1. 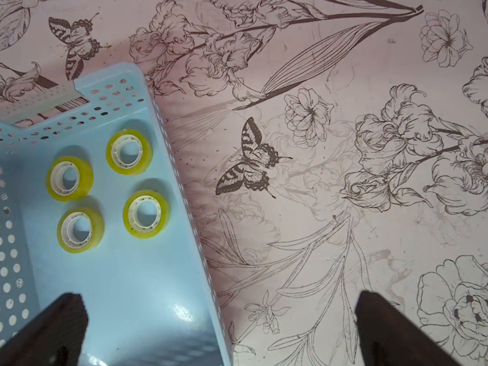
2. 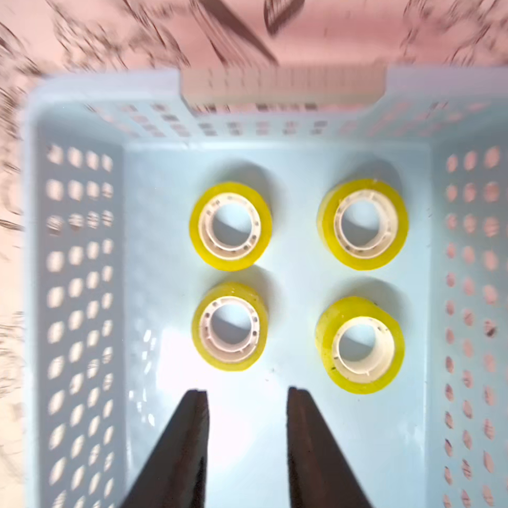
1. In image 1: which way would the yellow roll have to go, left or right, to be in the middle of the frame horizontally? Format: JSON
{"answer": "right"}
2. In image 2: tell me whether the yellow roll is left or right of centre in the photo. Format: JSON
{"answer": "right"}
